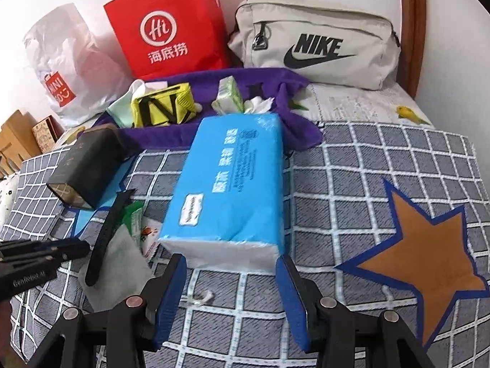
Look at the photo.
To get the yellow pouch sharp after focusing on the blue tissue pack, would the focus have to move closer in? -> no
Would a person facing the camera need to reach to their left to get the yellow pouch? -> no
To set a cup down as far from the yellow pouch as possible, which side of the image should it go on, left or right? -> right
